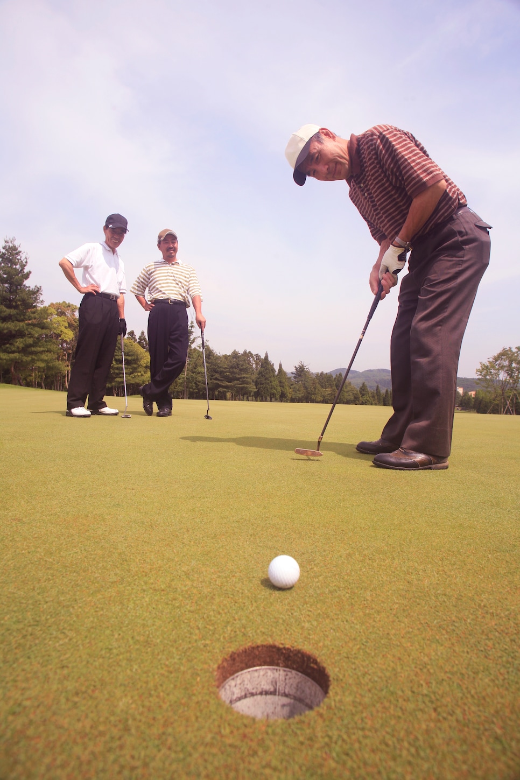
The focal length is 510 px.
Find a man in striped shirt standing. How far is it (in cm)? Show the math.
Location: (428, 281)
Edge pixels: (379, 125), (447, 466)
Size in pixels = √((447 − 379)² + (466 − 125)²) = 348 px
True size ≈ 131.8 cm
Distance from the camera = focal length × true size ÷ size in pixels = 510 × 131.8 ÷ 348 = 193.2 cm
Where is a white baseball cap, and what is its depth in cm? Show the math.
Location: (299, 149)
Edge pixels: (295, 181), (306, 125)
Size in pixels = √((306 − 295)² + (181 − 125)²) = 57 px
True size ≈ 22.7 cm
Distance from the camera = focal length × true size ÷ size in pixels = 510 × 22.7 ÷ 57 = 203.1 cm
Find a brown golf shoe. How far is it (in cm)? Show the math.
Location: (409, 460)
Edge pixels: (373, 458), (447, 462)
Size in pixels = √((447 − 373)² + (462 − 458)²) = 74 px
True size ≈ 27.0 cm
Distance from the camera = focal length × true size ÷ size in pixels = 510 × 27.0 ÷ 74 = 186.1 cm
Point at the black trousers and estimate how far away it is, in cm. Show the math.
Location: (435, 331)
Edge pixels: (412, 448), (461, 209)
Size in pixels = √((461 − 412)² + (448 − 209)²) = 244 px
True size ≈ 91.9 cm
Distance from the camera = focal length × true size ÷ size in pixels = 510 × 91.9 ÷ 244 = 192.1 cm
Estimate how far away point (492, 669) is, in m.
0.782
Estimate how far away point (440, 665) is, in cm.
78.5
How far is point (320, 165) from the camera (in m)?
2.036
